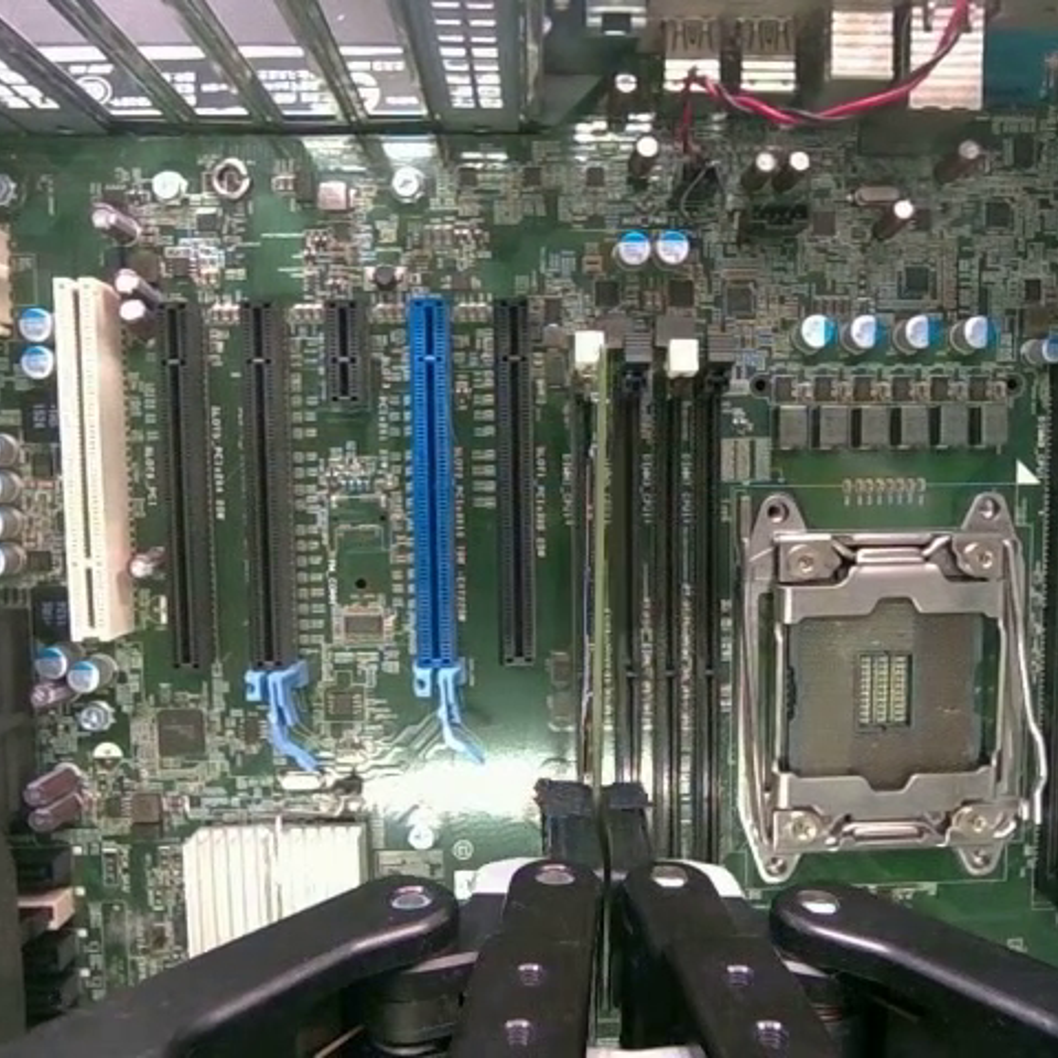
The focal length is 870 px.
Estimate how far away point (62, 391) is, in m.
0.205
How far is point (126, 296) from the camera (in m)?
0.208
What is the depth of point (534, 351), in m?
0.222
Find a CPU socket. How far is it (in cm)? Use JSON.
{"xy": [884, 717], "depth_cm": 23.0}
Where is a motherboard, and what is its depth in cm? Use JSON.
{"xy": [752, 472], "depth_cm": 22.6}
